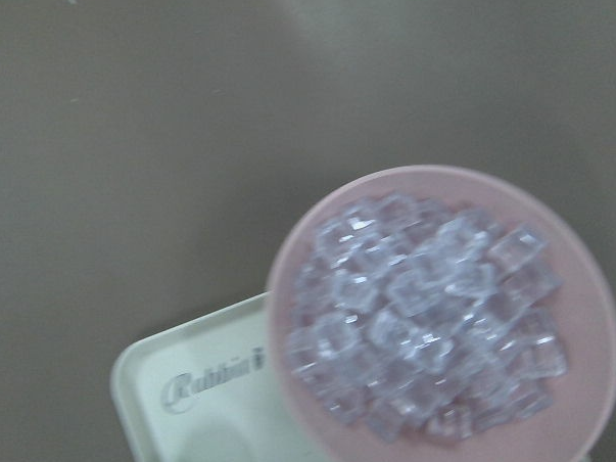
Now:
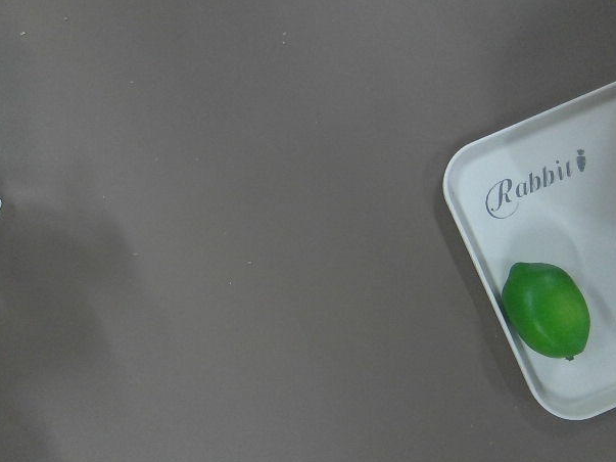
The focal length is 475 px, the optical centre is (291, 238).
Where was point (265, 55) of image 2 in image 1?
out of view
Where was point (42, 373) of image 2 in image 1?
out of view
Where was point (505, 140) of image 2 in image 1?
[183, 335]
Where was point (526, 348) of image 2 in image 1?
out of view
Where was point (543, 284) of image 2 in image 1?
out of view
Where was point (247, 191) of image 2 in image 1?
out of view
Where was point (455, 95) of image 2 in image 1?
[144, 288]
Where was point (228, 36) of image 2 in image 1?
out of view
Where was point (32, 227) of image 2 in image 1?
out of view
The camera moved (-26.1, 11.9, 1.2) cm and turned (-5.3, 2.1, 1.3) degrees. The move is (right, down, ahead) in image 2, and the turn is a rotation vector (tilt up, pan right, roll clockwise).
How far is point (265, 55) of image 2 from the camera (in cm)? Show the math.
Match in image 1: out of view, so can't triangulate
Depth by eye ≈ 37.6 cm
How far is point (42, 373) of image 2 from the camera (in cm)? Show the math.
Match in image 1: out of view, so can't triangulate
Depth by eye ≈ 37.1 cm
